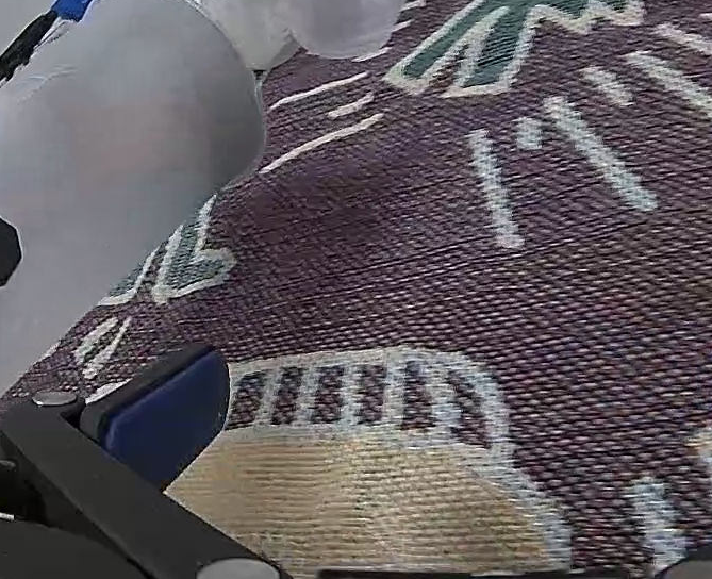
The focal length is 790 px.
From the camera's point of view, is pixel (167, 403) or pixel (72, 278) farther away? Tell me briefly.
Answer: That would be pixel (72, 278).
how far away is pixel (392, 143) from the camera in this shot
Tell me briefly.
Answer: Depth: 11.8 inches.
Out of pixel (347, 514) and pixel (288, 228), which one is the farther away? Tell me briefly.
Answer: That would be pixel (288, 228).
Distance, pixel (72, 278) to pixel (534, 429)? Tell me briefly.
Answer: Around 4.9 inches, point to point.
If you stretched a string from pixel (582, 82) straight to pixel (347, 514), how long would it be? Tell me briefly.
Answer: About 6.5 inches.
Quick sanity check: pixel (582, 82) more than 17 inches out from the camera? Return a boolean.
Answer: False
